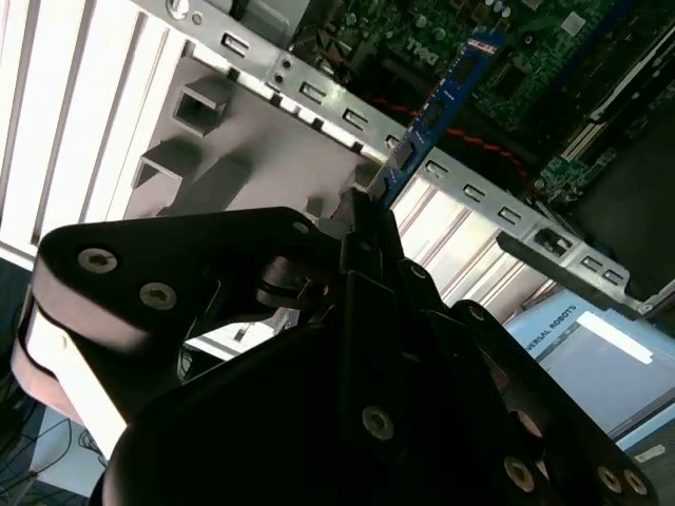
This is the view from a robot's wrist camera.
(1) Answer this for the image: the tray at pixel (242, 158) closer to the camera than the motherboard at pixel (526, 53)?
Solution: nope
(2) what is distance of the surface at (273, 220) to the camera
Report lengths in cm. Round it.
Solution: 11 centimeters
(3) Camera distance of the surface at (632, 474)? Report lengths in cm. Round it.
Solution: 9 centimeters
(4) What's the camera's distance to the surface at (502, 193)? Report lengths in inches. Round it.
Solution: 8 inches
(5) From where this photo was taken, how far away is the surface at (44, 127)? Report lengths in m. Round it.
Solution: 0.37 meters
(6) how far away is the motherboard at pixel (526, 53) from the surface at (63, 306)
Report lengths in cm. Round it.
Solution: 34 centimeters
